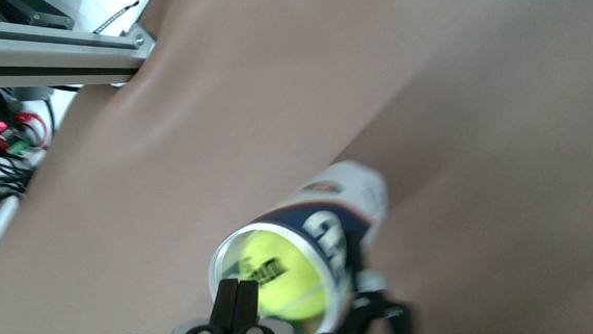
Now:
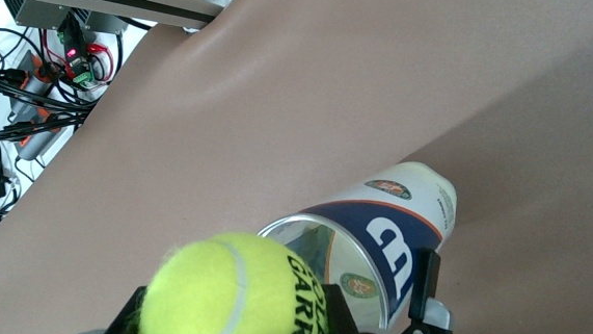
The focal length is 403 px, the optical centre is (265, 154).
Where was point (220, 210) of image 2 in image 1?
[180, 245]
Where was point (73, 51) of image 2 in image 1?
[1, 123]
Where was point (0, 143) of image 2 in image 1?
out of view
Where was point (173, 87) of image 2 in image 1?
[112, 140]
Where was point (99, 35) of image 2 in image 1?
[26, 104]
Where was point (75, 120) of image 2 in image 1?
[16, 190]
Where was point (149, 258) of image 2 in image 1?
[120, 309]
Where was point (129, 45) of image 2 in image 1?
[59, 107]
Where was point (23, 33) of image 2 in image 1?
out of view
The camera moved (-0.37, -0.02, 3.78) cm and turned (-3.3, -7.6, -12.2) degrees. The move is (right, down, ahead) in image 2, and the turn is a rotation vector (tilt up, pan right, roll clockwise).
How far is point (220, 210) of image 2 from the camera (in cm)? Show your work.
Same point in image 1: (180, 245)
Lens distortion: small
Without the rotation = (180, 245) rotated by (3.3, 7.6, 12.2) degrees = (221, 206)
Disparity in y = 206 - 210 = -4 px, too small to triangulate
Depth ≈ 47.0 cm
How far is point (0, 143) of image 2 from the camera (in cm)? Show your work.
Same point in image 1: out of view, so can't triangulate
Depth ≈ 73.7 cm
